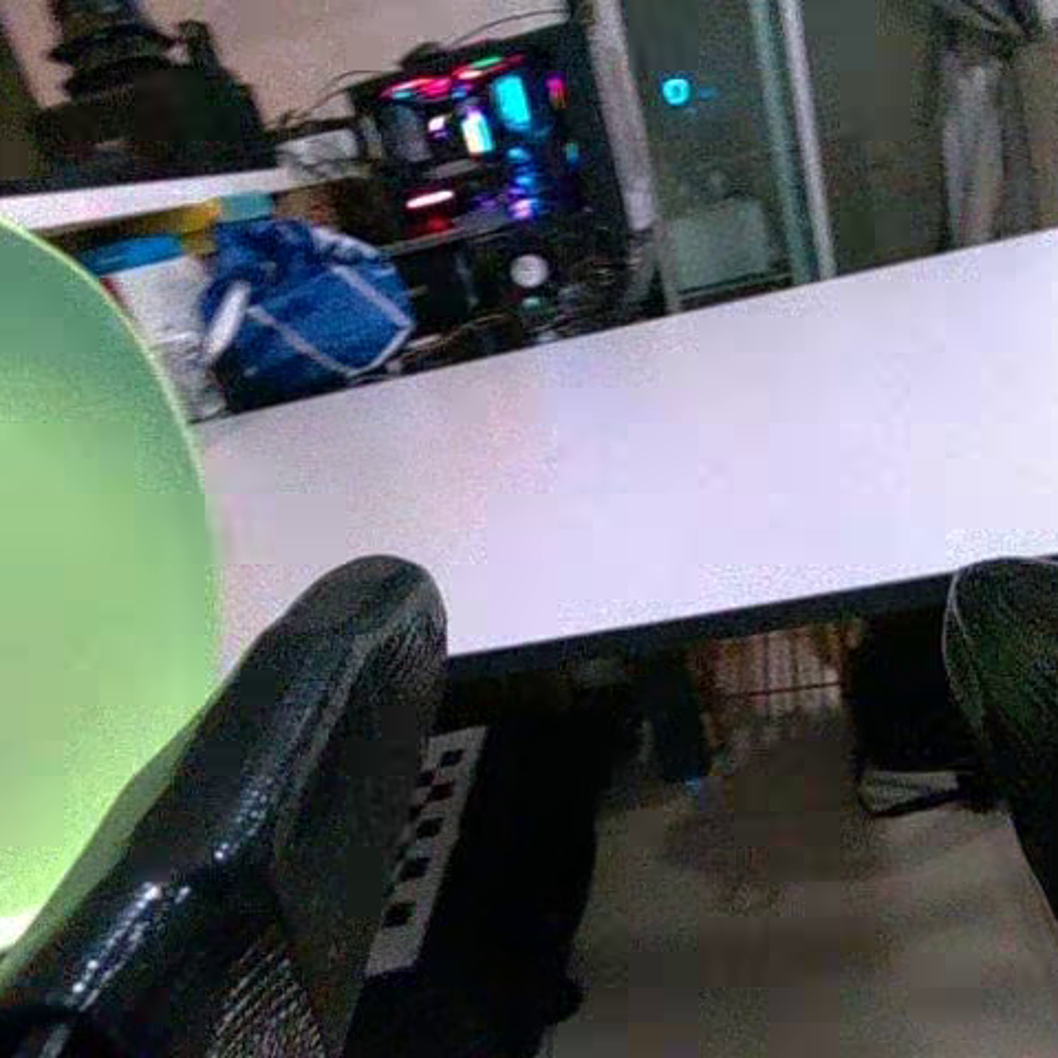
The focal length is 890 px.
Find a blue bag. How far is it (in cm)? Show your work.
Location: (307, 314)
Opposite edges: (207, 324), (401, 280)
Size in pixels = √((401 − 207)² + (324 − 280)²) = 199 px
True size ≈ 25.9 cm
Depth = focal length × true size / size in pixels = 890 × 25.9 / 199 = 115.8 cm
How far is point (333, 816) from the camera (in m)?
0.07
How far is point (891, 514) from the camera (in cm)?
42.0
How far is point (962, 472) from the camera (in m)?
0.44
